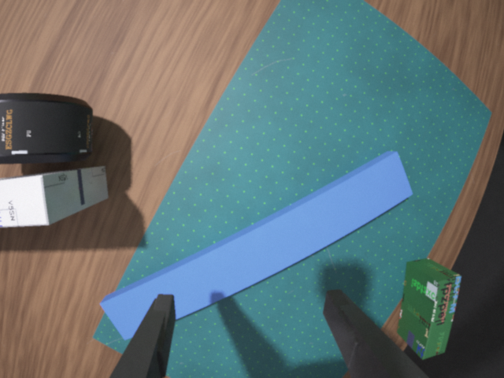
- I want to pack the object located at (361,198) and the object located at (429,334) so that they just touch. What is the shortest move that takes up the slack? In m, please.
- roughly 0.05 m
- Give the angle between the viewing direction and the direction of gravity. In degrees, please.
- roughly 9 degrees
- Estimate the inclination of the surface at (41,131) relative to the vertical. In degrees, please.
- roughly 43 degrees
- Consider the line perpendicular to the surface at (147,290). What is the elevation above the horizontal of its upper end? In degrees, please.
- roughly 90 degrees
